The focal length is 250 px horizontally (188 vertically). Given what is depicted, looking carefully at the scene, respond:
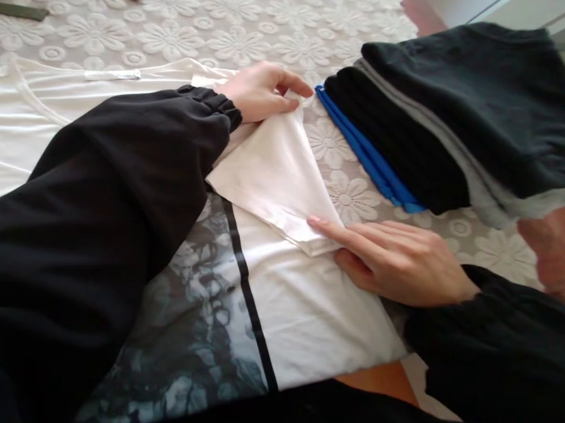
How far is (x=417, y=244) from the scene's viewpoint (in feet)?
0.899

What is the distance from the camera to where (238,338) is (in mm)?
258

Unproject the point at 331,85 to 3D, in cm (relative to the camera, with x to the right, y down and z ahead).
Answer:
(6.4, -22.0, 34.2)

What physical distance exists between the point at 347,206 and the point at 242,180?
0.455 ft

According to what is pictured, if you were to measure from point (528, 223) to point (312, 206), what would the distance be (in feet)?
1.084

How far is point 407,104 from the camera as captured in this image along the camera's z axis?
320 mm

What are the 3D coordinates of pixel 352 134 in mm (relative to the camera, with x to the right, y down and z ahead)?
(87, -135, 359)

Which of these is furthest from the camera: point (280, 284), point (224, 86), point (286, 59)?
point (286, 59)

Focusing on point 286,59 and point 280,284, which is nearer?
point 280,284

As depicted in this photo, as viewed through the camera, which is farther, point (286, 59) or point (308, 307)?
point (286, 59)

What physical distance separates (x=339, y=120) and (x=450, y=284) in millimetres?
259

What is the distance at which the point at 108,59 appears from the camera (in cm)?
24.2

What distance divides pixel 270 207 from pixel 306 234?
0.053 meters

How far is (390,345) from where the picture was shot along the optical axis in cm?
32.5

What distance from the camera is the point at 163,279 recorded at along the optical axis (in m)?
0.235

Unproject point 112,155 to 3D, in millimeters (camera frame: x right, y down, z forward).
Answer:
(-117, -52, 150)

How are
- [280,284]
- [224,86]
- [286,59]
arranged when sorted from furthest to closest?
[286,59] → [280,284] → [224,86]

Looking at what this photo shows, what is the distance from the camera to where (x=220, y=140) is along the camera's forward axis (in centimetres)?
20.8

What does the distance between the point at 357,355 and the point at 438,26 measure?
696mm

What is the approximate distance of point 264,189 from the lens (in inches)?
11.45

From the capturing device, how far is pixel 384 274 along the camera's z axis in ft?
0.900

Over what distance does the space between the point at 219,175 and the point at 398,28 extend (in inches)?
19.52

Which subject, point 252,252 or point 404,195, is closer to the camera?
point 252,252
